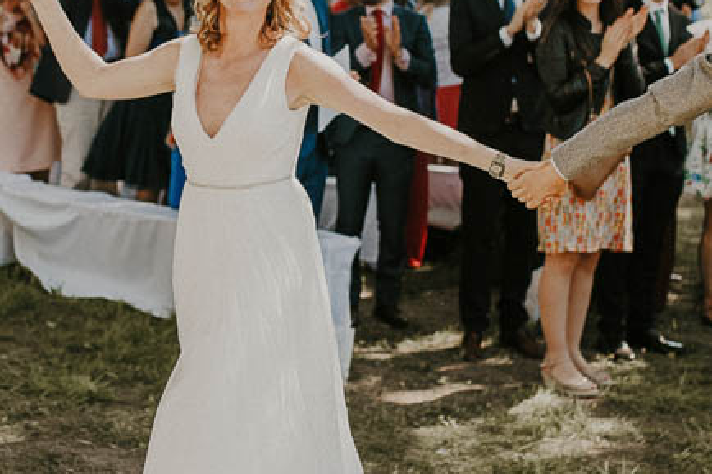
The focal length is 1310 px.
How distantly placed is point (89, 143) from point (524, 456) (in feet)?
15.9

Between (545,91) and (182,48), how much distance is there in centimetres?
303

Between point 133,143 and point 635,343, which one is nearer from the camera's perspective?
point 635,343

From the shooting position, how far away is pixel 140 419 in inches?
229

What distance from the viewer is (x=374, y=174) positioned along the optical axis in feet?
23.7

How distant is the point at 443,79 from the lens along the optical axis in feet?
30.9

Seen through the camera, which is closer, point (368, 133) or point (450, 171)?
point (368, 133)

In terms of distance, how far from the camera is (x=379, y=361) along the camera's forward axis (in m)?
6.89

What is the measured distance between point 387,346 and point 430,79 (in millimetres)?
1487

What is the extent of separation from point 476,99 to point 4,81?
3.99 meters

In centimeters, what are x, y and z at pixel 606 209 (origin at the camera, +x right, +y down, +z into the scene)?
(118, -14, 636)

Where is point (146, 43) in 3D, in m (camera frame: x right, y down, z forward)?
(-1.34, -1.24, 8.29)

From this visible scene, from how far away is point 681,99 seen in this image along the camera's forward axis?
3.40 metres

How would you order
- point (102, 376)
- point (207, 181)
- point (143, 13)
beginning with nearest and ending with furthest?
point (207, 181)
point (102, 376)
point (143, 13)

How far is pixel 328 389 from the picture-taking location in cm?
364

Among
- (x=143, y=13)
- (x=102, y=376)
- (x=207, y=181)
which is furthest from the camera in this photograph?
(x=143, y=13)

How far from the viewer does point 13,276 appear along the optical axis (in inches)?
328

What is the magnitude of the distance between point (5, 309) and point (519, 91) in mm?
3213

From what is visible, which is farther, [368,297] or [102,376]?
[368,297]

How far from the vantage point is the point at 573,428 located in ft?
19.3

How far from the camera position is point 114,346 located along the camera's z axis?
22.4ft

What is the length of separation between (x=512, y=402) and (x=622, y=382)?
66 cm

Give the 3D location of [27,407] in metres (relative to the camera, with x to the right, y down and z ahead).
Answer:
(-1.48, 0.77, 5.85)
